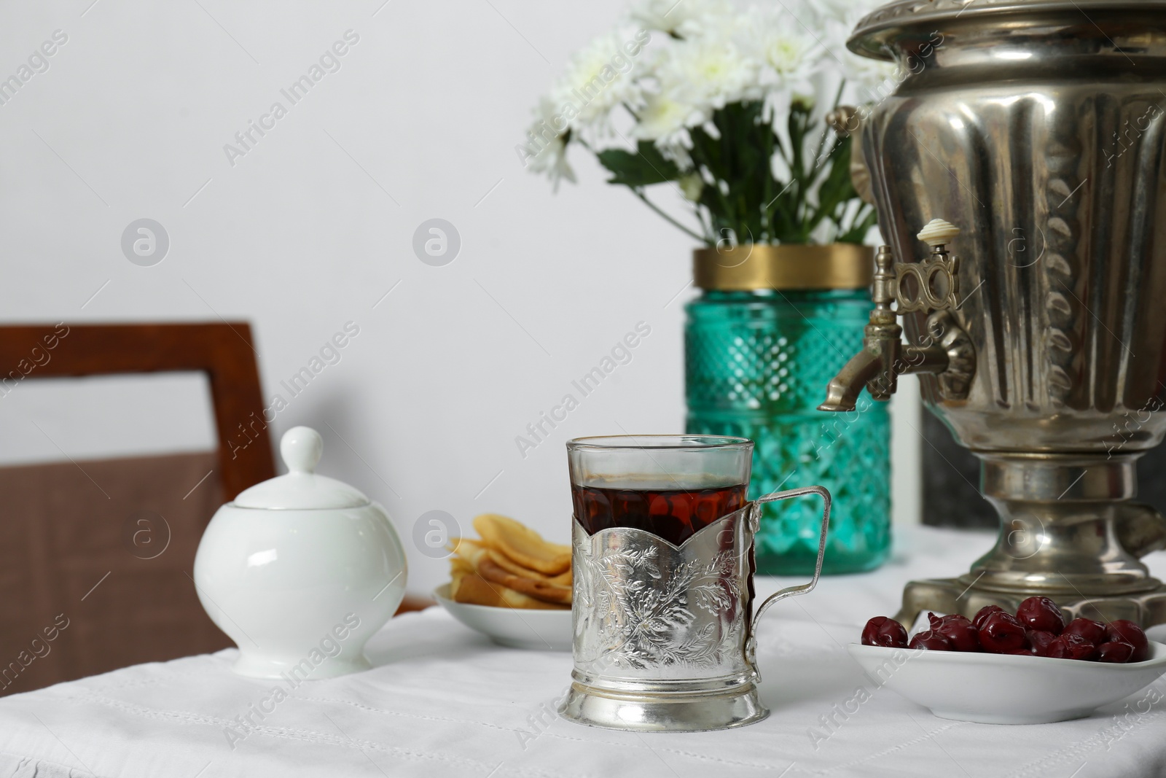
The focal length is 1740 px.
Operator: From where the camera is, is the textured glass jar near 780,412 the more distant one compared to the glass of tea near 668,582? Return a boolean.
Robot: true
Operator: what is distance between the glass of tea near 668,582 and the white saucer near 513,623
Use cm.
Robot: about 14.9 cm
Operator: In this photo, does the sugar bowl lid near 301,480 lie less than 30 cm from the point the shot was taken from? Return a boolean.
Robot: false
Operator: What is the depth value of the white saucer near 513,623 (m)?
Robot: about 0.820 m
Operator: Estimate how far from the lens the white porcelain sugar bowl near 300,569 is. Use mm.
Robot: about 771 mm
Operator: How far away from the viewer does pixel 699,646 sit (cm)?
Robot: about 68.9 cm
